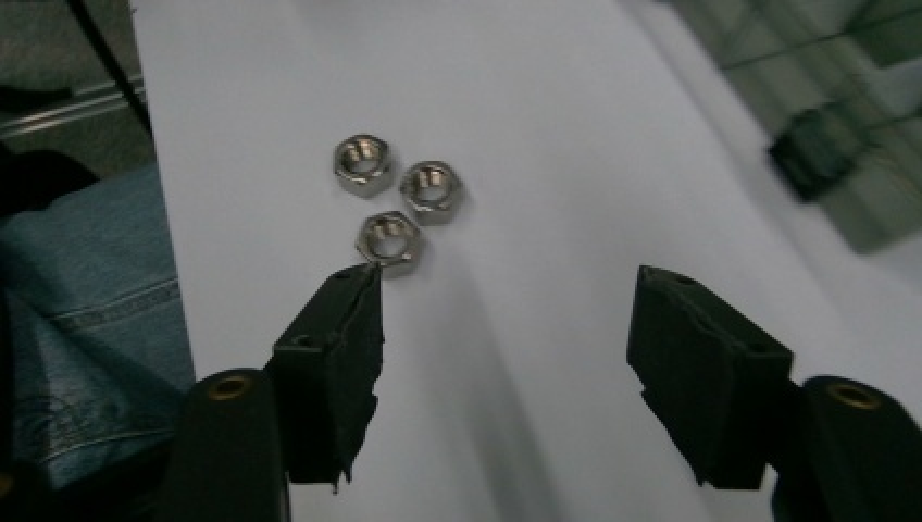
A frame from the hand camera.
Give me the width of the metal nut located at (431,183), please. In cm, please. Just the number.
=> 2
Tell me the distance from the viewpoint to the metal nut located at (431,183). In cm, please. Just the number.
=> 19
